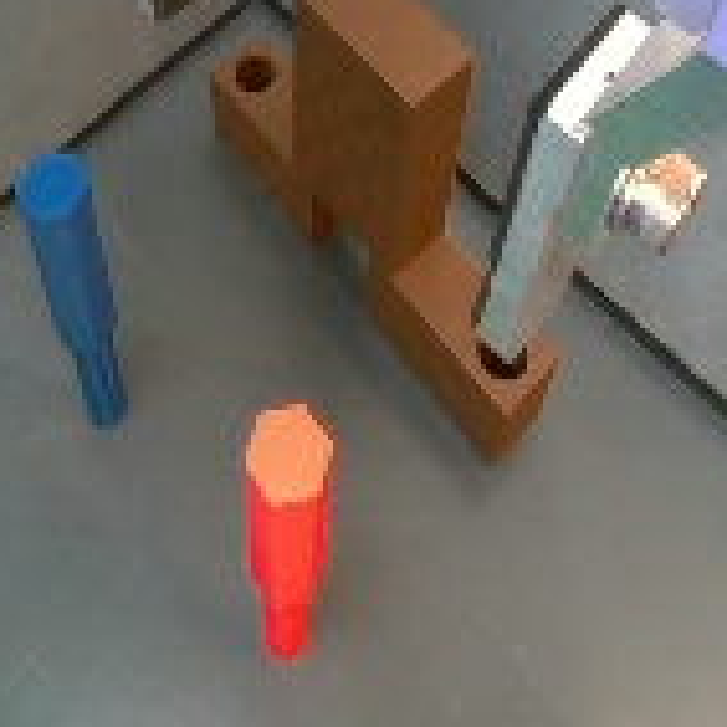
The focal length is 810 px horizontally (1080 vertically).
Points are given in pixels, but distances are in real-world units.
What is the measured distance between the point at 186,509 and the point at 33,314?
9.7cm

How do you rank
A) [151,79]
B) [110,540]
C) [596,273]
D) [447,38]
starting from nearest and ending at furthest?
[447,38]
[110,540]
[596,273]
[151,79]

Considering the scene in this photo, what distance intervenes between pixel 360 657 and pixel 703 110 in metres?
0.216

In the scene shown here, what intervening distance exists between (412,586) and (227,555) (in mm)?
67

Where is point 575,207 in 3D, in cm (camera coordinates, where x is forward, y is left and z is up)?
(11.7, -3.0, 1.7)

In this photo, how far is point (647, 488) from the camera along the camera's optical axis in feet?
1.058

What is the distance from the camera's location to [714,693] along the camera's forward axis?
29.2 cm

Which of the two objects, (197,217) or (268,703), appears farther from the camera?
(197,217)

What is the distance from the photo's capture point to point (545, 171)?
0.115m

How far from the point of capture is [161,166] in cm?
37.0

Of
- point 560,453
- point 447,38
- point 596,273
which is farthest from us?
point 596,273

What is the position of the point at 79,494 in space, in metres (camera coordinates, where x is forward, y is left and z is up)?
(0.299, 0.108, -0.037)

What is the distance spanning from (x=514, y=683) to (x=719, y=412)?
125mm

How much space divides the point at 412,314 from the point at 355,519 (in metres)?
0.062

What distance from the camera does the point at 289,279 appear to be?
13.73 inches

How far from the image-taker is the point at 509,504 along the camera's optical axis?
314mm

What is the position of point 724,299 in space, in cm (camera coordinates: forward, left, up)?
(33.2, -14.2, 2.0)

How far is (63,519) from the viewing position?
0.294 m

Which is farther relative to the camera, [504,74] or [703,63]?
[504,74]

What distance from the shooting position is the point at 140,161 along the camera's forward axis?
37.0cm

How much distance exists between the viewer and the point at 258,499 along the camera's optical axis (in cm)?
20.4

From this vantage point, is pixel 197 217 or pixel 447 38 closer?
pixel 447 38

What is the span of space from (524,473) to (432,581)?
0.051 metres
